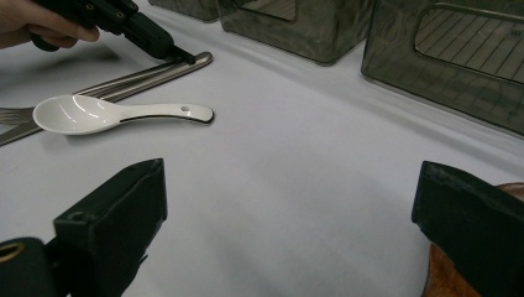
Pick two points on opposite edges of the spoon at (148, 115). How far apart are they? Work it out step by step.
True span: about 13.2 cm
Opposite edges: (33, 115), (213, 115)
Span in the image = 213 - 33 = 180 px
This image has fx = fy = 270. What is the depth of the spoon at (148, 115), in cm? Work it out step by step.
Depth = focal length * true span / span in the image = 270 * 13.2 / 180 = 19.8 cm
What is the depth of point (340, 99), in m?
0.201
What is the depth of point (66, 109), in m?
0.208
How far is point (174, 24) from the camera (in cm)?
33.3
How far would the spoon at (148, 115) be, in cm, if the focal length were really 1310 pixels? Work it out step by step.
Depth = focal length * true span / span in the image = 1310 * 13.2 / 180 = 96.1 cm
